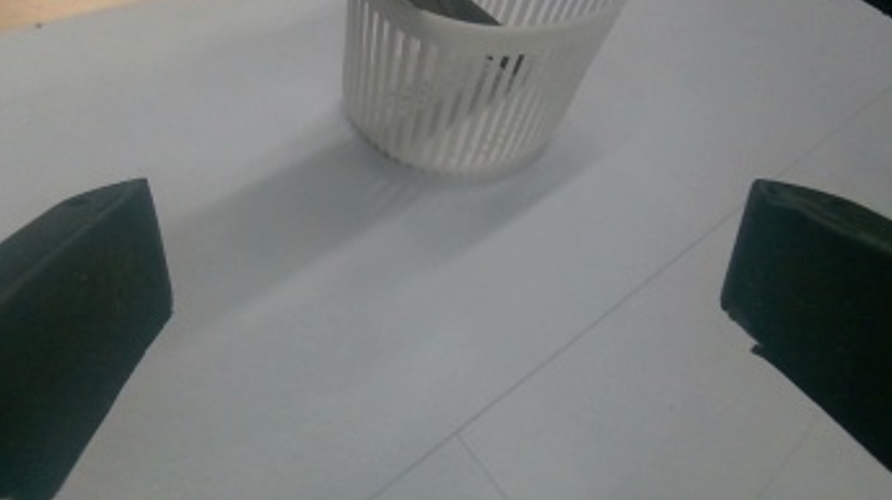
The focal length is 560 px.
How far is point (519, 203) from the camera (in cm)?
29.0
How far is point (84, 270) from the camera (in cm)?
6.8
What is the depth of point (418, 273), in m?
0.256
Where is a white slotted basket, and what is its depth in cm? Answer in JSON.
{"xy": [460, 89], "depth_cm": 23.6}
